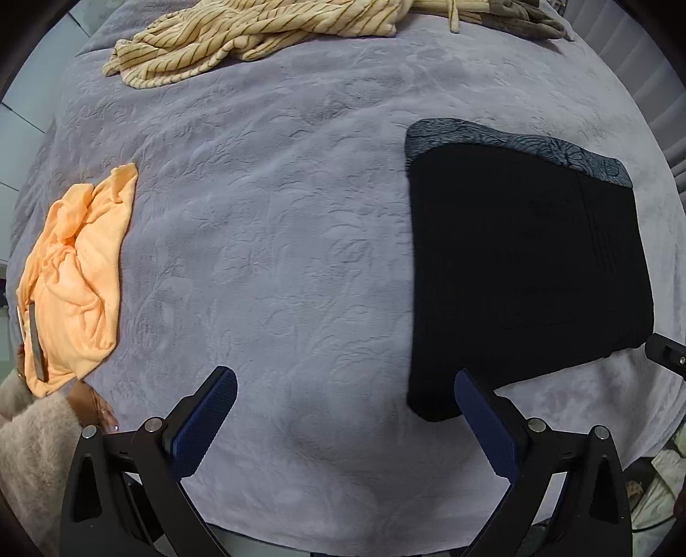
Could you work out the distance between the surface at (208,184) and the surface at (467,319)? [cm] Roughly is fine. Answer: 25 cm
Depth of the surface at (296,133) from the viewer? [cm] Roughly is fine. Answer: 22 cm
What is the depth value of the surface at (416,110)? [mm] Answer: 205 mm
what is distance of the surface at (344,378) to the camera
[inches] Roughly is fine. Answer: 7 in
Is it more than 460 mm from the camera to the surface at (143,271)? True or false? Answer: false
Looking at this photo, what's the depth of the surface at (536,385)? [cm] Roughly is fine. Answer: 17 cm
